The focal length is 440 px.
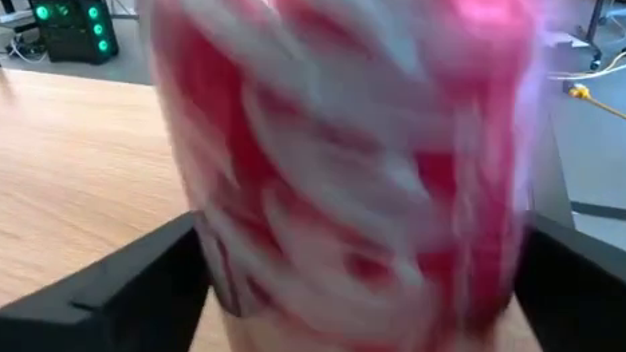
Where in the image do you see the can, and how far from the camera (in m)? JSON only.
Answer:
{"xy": [354, 123], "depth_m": 0.061}

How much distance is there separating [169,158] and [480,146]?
0.628 ft

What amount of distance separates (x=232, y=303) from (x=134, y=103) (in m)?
0.232

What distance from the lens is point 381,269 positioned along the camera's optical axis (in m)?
0.075

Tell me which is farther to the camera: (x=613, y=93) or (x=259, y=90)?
(x=613, y=93)

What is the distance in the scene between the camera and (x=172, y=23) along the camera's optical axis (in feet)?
0.202

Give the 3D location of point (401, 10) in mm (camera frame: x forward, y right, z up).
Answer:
(57, 12, 22)

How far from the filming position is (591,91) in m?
2.392

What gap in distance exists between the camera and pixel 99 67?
2.914 meters

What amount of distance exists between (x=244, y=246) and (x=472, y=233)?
1.53 inches

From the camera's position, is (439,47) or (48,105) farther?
(48,105)

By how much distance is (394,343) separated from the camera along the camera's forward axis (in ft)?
0.277

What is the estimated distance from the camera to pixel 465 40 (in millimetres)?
59

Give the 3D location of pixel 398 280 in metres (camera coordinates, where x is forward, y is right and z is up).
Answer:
(0.076, 0.015, -0.018)

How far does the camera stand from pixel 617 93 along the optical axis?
236.0cm

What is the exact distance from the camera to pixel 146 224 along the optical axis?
187 millimetres

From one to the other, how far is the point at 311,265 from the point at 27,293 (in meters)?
0.136

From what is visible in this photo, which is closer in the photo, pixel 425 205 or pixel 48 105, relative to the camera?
pixel 425 205
